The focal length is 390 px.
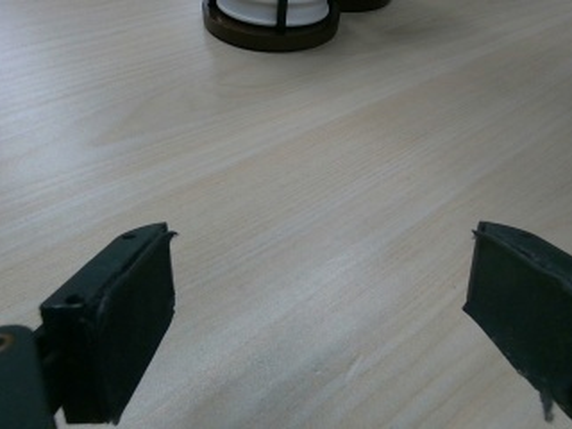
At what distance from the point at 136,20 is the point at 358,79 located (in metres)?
0.178

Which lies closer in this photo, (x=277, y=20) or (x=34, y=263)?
(x=34, y=263)

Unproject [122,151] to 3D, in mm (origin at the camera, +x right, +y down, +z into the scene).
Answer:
(-83, -32, 199)

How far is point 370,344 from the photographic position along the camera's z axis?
13.9 cm

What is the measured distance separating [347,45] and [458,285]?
208mm

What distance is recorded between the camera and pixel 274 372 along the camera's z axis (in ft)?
0.427

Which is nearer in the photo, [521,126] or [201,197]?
[201,197]

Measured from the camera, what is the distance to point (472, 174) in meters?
0.205

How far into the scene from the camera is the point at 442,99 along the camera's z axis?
252 mm

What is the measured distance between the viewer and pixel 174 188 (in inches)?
7.22

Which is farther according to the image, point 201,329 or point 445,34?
point 445,34

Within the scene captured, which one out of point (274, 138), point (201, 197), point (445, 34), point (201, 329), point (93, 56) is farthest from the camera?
point (445, 34)

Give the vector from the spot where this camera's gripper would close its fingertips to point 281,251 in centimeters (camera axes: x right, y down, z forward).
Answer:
(-1.3, 0.8, 5.0)

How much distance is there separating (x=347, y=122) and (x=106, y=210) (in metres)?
0.139

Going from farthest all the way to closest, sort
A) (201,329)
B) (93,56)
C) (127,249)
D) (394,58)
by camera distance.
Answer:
(394,58)
(93,56)
(201,329)
(127,249)

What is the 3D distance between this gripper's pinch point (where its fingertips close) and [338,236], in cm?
5.9

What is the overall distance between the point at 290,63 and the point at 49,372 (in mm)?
247

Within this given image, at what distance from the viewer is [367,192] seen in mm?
190

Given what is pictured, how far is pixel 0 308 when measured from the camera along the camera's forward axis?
139 mm

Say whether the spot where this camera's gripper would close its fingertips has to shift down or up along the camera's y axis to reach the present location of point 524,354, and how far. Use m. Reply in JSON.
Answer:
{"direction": "down", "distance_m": 0.021}

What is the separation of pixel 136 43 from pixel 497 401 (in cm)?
29.2

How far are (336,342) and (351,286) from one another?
0.024 metres

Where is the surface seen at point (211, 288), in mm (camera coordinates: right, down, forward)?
(-28, 29, 150)

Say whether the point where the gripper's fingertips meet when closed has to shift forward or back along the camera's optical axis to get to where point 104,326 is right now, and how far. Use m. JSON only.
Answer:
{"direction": "back", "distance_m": 0.048}

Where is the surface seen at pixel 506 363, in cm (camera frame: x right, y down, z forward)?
(7.9, 5.4, 13.7)

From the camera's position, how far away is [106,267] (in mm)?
74

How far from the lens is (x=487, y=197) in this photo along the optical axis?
193mm
